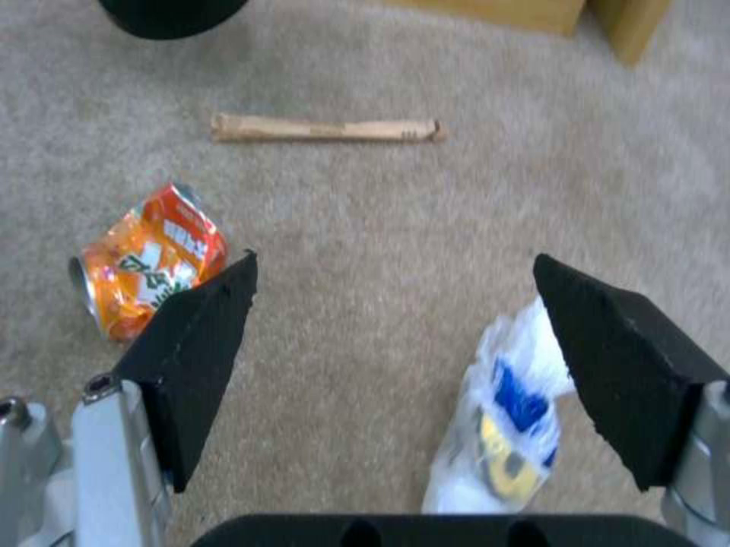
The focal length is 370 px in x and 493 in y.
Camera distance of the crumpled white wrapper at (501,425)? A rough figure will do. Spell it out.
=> Nine inches.
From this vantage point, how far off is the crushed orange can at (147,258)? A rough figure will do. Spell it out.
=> Twelve inches.
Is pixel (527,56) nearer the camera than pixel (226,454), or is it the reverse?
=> Pixel (226,454).
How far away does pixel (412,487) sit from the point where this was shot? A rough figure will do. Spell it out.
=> Eleven inches.
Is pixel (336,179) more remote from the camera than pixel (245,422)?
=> Yep.
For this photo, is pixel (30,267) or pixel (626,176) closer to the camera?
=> Pixel (30,267).
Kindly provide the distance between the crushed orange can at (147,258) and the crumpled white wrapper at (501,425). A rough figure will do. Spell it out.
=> Eleven inches.
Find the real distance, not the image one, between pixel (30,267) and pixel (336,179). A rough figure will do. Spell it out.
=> Eleven inches.
